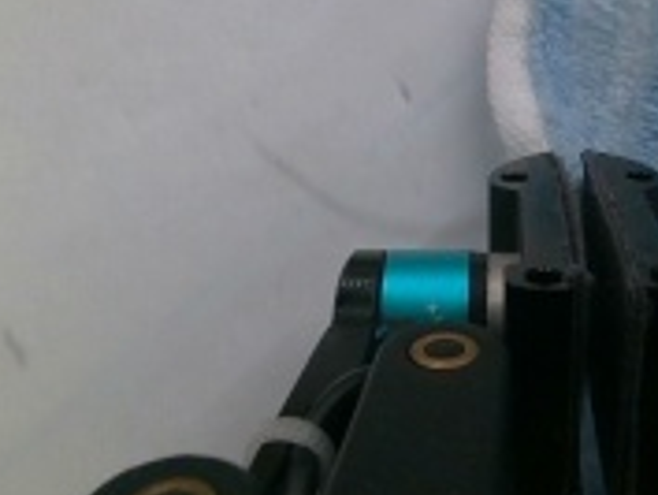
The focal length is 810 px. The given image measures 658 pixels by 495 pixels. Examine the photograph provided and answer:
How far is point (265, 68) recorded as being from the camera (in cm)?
13.5

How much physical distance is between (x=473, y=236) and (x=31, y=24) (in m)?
0.085

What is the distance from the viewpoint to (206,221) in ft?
0.410

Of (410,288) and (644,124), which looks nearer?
(410,288)

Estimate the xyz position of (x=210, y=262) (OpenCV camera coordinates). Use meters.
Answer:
(-0.016, 0.002, 0.122)

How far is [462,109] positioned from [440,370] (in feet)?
0.207

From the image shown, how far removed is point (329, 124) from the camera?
5.07 inches

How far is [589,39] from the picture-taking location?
11.1 cm

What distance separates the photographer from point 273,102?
0.132m

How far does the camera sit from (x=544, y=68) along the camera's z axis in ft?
0.362

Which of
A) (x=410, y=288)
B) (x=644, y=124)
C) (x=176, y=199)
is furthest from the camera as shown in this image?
(x=176, y=199)

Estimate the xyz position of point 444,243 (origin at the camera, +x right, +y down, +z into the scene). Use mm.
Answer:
(17, -1, 117)

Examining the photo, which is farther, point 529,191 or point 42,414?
point 42,414

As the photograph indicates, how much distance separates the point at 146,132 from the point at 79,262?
0.89 inches

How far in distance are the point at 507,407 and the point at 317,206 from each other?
64 mm

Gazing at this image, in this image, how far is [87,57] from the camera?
141 millimetres

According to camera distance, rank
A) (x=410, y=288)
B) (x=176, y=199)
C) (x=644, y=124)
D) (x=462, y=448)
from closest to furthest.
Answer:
(x=462, y=448), (x=410, y=288), (x=644, y=124), (x=176, y=199)

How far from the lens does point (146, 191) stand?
129 millimetres

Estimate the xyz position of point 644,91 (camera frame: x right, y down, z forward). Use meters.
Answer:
(0.044, -0.022, 0.106)

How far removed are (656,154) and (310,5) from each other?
66 millimetres

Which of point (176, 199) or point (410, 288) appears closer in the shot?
point (410, 288)

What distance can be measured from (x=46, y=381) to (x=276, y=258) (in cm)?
3.4

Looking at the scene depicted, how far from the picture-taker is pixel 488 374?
68 mm
